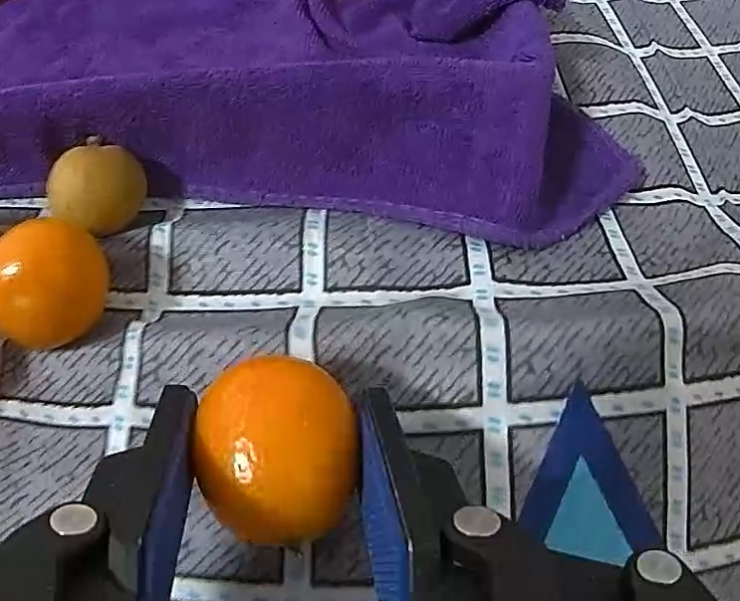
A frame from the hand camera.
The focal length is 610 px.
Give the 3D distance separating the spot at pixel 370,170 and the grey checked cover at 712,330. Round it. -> 10 cm
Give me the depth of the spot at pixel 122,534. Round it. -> 7 cm
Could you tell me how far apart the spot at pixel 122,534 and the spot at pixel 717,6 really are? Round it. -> 30 cm
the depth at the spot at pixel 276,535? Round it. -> 10 cm
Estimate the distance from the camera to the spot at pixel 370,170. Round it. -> 16 cm
